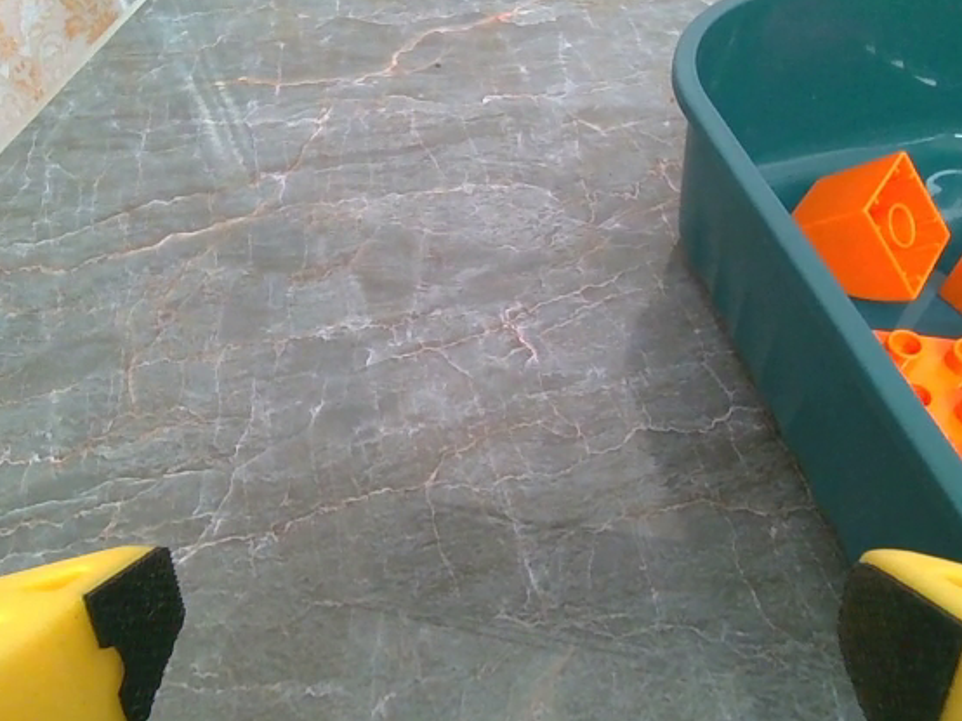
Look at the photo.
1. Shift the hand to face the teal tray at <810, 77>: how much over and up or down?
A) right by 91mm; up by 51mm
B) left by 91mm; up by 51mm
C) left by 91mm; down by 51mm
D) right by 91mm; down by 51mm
A) right by 91mm; up by 51mm
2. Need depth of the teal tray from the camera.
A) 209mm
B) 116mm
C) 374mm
A) 209mm
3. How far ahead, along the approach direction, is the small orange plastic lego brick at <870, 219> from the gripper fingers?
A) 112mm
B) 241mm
A) 112mm
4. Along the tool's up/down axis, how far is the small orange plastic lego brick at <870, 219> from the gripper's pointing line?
Up by 18mm.
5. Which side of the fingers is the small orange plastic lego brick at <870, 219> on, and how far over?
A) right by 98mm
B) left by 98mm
A) right by 98mm
